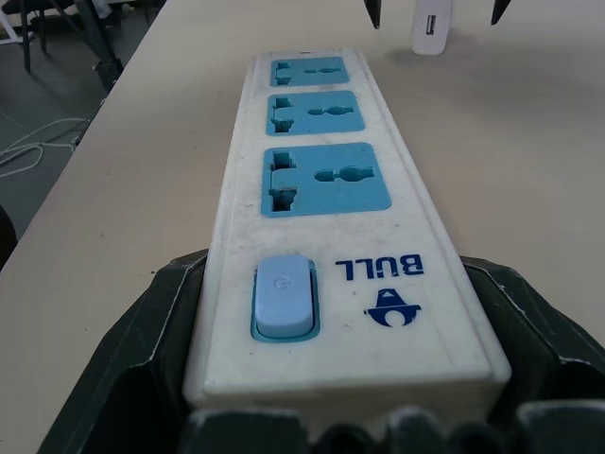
Looking at this photo, what's the depth of pixel (x=283, y=154)?
[A] 11.4 cm
[B] 6.1 cm
A
Find which of pixel (x=353, y=311) and pixel (x=169, y=16) lies farther from the camera.
[A] pixel (x=353, y=311)
[B] pixel (x=169, y=16)
B
Given pixel (x=486, y=410) and pixel (x=306, y=108), return the one closer to the camera.
[A] pixel (x=486, y=410)
[B] pixel (x=306, y=108)
A
How far are pixel (x=422, y=364) and pixel (x=306, y=108) from each other?
[A] 6.6 cm
[B] 15.0 cm
[C] 4.4 cm
[D] 10.0 cm
D
Pixel (x=538, y=296) is how far from the camera?
[A] 6.7 cm
[B] 12.9 cm
[C] 47.4 cm
[D] 24.7 cm
A
Estimate the camera's range to pixel (x=422, y=364).
[A] 13.2 cm
[B] 6.2 cm
B
how far pixel (x=283, y=154) from pixel (x=169, y=16)
[A] 62.7 cm
[B] 38.6 cm
B
